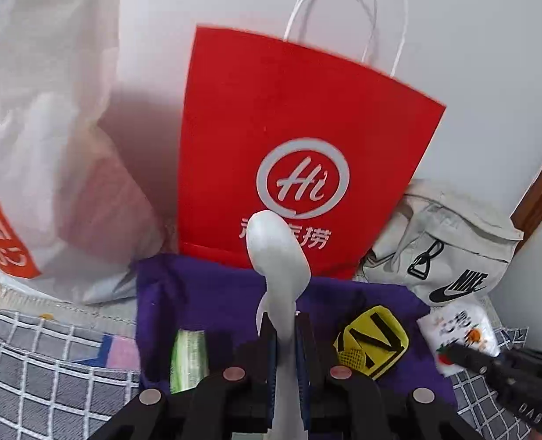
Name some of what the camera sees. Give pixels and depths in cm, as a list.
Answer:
- white glove [277, 263]: 10.1 cm
- purple cloth [209, 290]: 29.1 cm

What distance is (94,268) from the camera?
207 mm

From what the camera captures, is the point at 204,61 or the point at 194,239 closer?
the point at 204,61

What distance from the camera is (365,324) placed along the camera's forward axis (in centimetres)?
29.4

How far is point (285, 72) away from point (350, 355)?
280 millimetres

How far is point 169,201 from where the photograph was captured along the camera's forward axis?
35.0 centimetres

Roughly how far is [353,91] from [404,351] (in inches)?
11.80

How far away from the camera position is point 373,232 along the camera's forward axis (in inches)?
11.60

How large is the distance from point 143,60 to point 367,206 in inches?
12.10

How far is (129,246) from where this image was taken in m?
0.238

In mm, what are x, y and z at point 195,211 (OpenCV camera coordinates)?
(-75, -9, 264)

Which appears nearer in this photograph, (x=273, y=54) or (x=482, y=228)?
(x=273, y=54)

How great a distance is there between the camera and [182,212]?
0.265m

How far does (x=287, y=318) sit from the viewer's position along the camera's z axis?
0.326ft

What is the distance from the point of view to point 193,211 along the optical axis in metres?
0.263

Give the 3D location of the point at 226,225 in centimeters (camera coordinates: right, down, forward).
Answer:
(-4.6, 0.6, 27.5)

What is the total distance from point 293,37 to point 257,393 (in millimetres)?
331

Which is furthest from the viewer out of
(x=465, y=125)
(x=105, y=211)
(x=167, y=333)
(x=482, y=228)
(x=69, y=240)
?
(x=465, y=125)
